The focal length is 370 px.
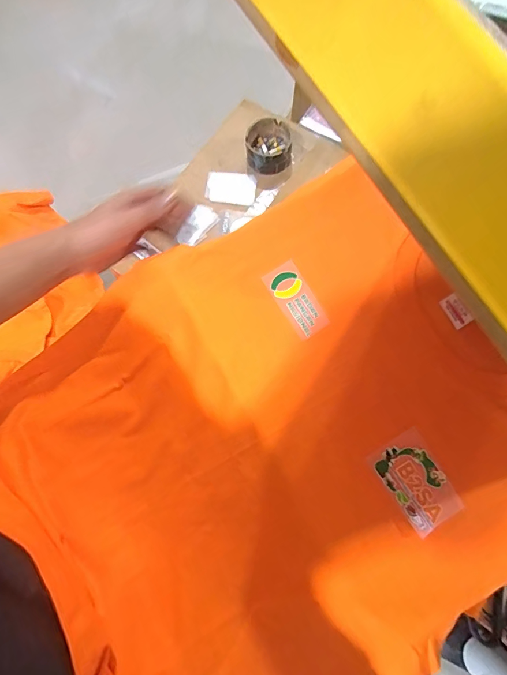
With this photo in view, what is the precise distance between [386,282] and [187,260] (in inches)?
7.85

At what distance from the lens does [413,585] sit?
0.293 meters

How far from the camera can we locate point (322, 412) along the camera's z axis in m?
0.330

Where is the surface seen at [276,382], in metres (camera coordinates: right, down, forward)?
(0.021, 0.041, 0.339)

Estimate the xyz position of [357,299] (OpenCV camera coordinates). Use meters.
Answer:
(0.102, -0.037, 0.361)

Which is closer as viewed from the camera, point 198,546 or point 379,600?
point 379,600

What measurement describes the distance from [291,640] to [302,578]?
0.285ft

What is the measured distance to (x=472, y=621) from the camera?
0.402 m

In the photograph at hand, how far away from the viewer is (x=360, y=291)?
14.27 inches

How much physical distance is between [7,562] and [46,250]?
0.276 meters

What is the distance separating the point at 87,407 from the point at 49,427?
0.045 m

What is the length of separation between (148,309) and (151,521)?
0.230 metres

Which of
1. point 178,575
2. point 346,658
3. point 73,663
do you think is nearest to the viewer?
point 73,663

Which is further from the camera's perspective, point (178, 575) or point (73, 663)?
point (178, 575)

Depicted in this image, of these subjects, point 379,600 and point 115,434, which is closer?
point 379,600

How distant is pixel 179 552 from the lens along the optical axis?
394 millimetres

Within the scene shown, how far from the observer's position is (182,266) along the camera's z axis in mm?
377

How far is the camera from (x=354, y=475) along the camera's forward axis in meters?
0.314

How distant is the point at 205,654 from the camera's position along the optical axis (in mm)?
380

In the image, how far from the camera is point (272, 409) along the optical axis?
1.091ft

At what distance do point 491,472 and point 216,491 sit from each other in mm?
254

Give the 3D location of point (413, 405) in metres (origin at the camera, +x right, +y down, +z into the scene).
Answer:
(0.143, 0.061, 0.329)

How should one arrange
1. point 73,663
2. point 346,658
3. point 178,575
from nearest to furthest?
1. point 73,663
2. point 346,658
3. point 178,575
